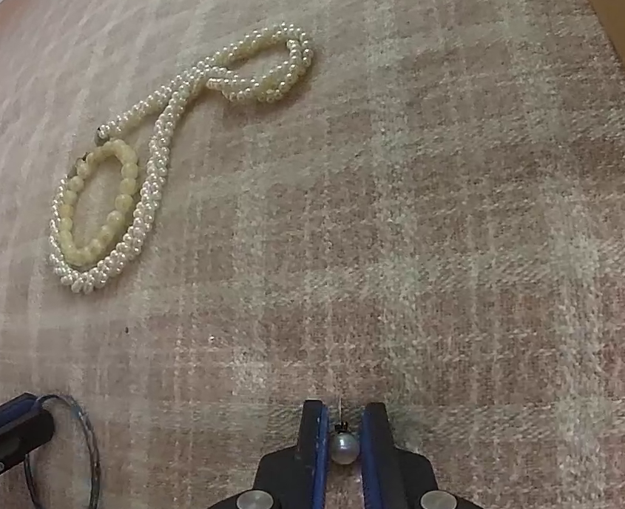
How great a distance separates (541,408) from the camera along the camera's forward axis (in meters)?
0.094

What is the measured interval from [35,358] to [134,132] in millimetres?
121

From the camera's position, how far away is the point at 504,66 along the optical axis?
12.4cm

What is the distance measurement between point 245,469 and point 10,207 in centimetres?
23.7

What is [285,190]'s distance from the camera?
147mm

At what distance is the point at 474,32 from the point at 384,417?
123 mm

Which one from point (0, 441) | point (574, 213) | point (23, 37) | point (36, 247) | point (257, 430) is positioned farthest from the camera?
point (23, 37)

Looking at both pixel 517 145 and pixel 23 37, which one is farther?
pixel 23 37

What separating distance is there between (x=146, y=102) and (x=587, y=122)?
17.8 cm

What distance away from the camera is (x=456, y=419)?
103mm

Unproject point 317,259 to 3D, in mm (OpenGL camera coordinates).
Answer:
(2, -2, -134)

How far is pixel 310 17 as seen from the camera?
0.558ft

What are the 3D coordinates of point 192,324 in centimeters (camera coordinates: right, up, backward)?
(-4.0, -2.3, -14.9)

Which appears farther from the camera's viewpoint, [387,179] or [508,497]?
[387,179]

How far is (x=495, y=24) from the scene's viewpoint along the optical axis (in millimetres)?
130

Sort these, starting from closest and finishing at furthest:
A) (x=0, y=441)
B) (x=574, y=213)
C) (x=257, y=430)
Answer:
(x=574, y=213) < (x=257, y=430) < (x=0, y=441)

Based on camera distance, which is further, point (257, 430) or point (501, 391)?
point (257, 430)

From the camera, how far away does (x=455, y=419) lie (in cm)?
10.3

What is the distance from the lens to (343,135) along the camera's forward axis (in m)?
0.143

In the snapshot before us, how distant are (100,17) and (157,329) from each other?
26.0 cm

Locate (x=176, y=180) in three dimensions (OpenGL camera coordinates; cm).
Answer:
(-5.4, 3.0, -17.3)

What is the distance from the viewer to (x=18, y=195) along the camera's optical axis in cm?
24.8

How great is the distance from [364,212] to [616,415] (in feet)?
0.289
